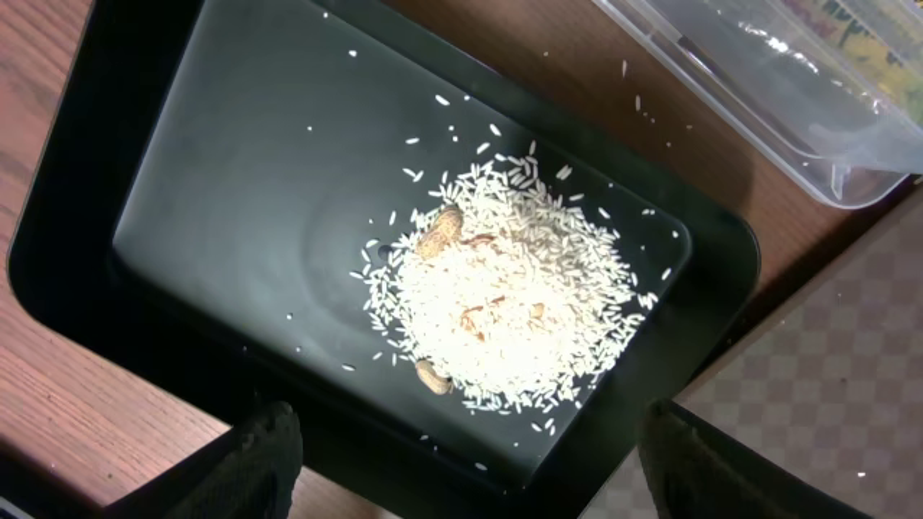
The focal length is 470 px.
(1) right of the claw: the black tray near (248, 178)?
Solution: nope
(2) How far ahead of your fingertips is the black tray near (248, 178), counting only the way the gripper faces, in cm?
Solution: roughly 14.6 centimetres
